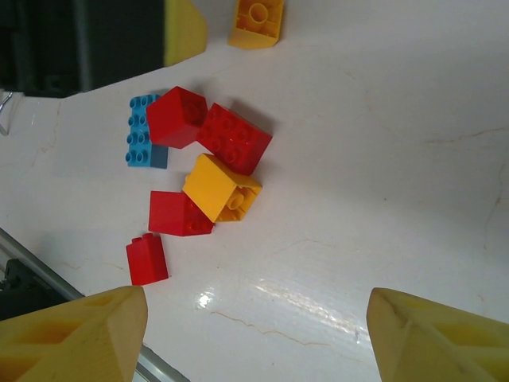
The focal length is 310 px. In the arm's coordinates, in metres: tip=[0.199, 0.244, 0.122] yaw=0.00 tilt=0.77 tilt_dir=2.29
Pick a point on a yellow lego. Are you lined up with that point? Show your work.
Yellow lego: pixel (223, 194)
Where the gripper would land, going straight down: (356, 260)
Error right in the image ~ -0.075 m
Error up in the image ~ 0.040 m
Image right, in the arm's axes = (cos(yaw), sin(yaw)) = (cos(0.00), sin(0.00)) = (1.000, 0.000)
Image up, in the arm's axes = (-sin(yaw), cos(yaw)) = (0.000, 1.000)
Move = error right * image right + error up * image up = -0.075 * (1.000, 0.000) + 0.040 * (0.000, 1.000) = (-0.075, 0.040) m
Goal = tip + move = (0.199, 0.244) + (-0.075, 0.040) = (0.124, 0.284) m
Distance to move = sqrt((-0.075)**2 + 0.040**2) = 0.085 m
Lined up (within 0.02 m)? 0.085 >= 0.02, so no
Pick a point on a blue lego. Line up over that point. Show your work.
Blue lego: pixel (144, 154)
Where the gripper would land, going straight down: (356, 260)
Error right in the image ~ -0.169 m
Error up in the image ~ 0.078 m
Image right, in the arm's axes = (cos(yaw), sin(yaw)) = (cos(0.00), sin(0.00)) = (1.000, 0.000)
Image up, in the arm's axes = (-sin(yaw), cos(yaw)) = (0.000, 1.000)
Move = error right * image right + error up * image up = -0.169 * (1.000, 0.000) + 0.078 * (0.000, 1.000) = (-0.169, 0.078) m
Goal = tip + move = (0.199, 0.244) + (-0.169, 0.078) = (0.030, 0.322) m
Distance to move = sqrt((-0.169)**2 + 0.078**2) = 0.186 m
Lined up before moving (within 0.02 m)? 0.186 >= 0.02, so no
